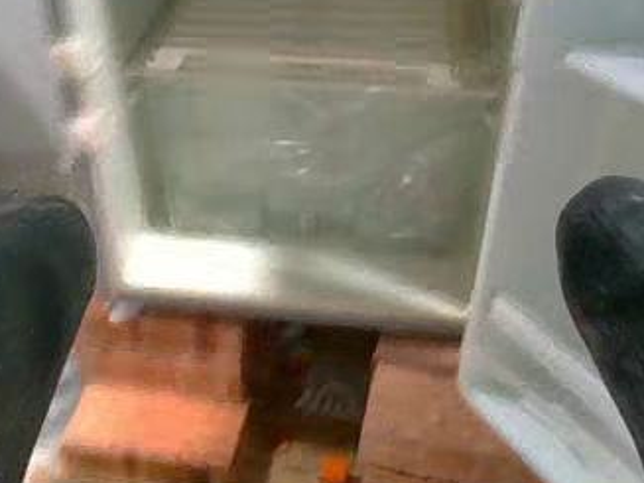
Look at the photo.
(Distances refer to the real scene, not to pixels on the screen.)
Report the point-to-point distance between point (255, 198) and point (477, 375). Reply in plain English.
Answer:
Just about 12.9 inches.
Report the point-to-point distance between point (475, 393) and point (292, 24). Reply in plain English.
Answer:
Just about 16.6 inches.
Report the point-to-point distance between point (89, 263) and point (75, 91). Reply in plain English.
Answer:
Just about 26.6 inches.
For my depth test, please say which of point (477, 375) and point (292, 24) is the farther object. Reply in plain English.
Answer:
Probably point (292, 24).
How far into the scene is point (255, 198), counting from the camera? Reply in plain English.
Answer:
35.6 inches from the camera.
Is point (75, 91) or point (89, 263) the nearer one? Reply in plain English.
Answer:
Point (89, 263) is in front.
